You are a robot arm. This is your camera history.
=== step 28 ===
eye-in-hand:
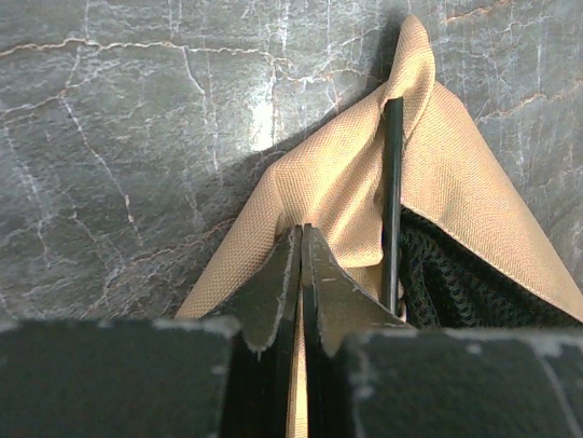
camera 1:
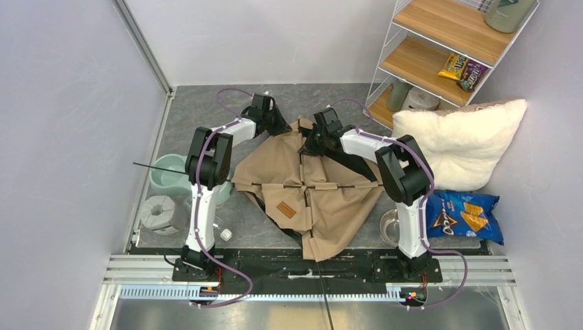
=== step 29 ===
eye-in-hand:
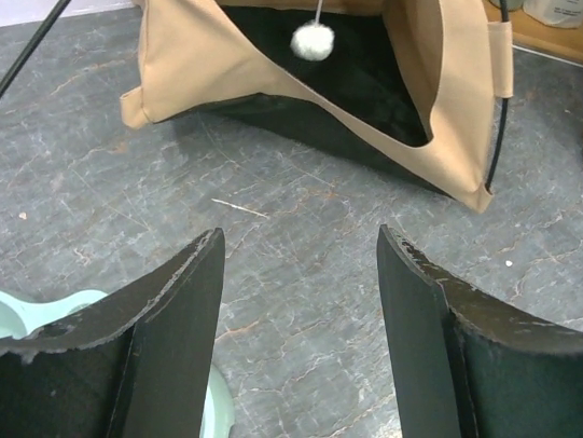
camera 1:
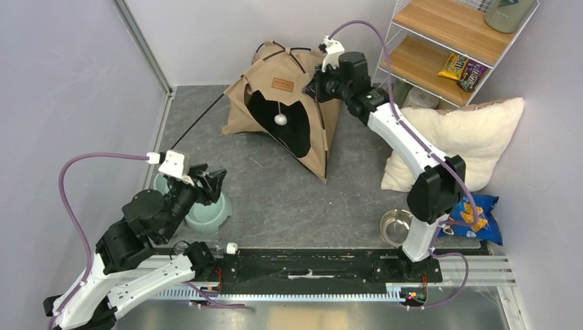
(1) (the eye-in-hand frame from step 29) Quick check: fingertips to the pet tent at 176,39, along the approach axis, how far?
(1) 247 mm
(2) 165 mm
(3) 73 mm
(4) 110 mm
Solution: (1) 247 mm
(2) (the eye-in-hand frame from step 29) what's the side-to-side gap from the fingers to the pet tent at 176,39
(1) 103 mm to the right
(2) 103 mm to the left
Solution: (2) 103 mm to the left
